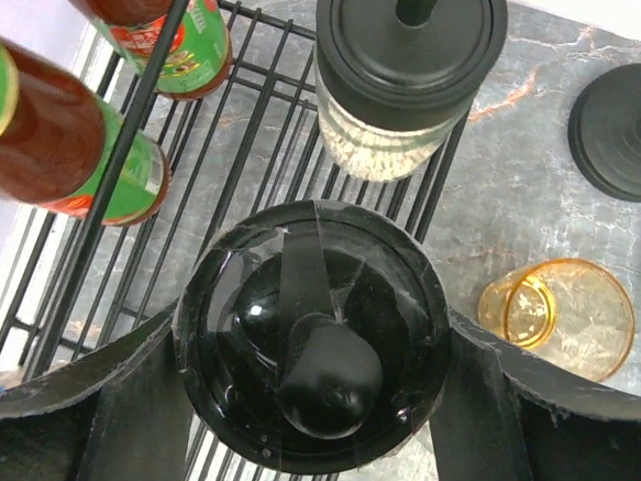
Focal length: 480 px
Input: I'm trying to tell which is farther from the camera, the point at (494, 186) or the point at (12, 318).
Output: The point at (494, 186) is the more distant one.
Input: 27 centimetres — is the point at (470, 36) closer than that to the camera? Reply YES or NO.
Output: YES
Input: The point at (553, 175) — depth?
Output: 40 centimetres.
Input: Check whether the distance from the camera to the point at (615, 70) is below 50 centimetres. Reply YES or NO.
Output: YES
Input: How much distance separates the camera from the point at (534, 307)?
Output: Around 39 centimetres.
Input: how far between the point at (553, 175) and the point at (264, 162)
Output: It comes to 24 centimetres.
